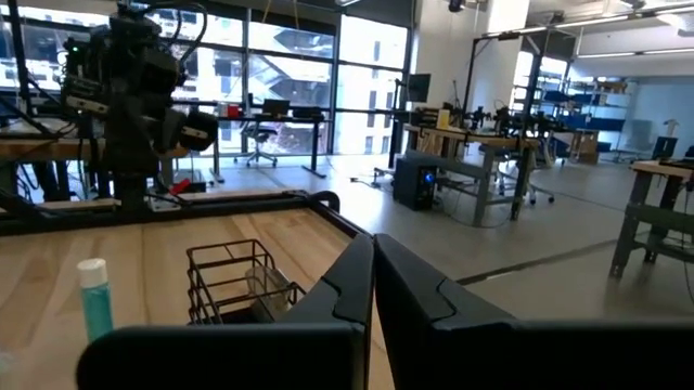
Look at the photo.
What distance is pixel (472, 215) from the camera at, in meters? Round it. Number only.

3.36

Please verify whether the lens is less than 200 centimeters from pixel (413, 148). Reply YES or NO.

NO.

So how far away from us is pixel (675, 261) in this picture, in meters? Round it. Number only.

2.76

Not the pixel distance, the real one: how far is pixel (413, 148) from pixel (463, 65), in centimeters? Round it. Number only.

179

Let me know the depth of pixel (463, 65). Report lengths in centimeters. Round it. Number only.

494

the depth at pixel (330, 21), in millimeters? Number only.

4747

